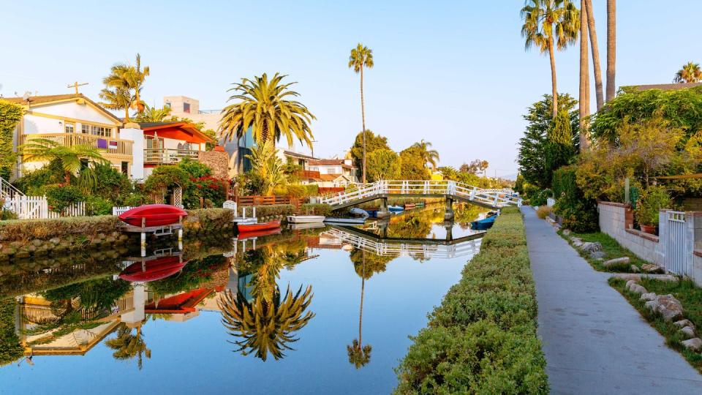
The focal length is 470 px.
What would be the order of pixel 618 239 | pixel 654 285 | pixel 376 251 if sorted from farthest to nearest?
pixel 376 251 → pixel 618 239 → pixel 654 285

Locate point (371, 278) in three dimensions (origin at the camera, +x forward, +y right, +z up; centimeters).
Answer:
(1566, 70, -271)

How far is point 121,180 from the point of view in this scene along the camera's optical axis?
88.6ft

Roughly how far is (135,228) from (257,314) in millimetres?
13506

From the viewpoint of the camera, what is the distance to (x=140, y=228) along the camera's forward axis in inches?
857

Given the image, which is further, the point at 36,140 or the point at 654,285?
the point at 36,140

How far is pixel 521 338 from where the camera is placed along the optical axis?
4.89 meters

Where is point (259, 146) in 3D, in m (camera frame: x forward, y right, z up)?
(41.94, -8.25, 4.57)

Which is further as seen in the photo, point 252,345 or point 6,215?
point 6,215

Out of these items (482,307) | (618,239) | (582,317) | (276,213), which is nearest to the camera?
(482,307)

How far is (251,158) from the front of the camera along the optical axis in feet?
135

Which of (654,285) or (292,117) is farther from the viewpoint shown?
(292,117)

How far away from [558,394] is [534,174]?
39.9m

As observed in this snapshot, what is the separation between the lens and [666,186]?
57.1 feet

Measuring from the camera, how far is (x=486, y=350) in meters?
4.70

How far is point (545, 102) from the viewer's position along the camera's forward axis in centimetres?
4594

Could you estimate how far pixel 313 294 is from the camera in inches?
518

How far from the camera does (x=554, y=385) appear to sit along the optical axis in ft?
17.9

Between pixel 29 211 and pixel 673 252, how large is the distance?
23799 mm

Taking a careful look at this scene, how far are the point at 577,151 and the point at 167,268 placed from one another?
3245 cm

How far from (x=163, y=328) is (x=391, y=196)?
31.9 meters

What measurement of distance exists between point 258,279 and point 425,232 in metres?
19.3

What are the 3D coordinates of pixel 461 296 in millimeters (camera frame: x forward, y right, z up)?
(6578, 1563, -1398)
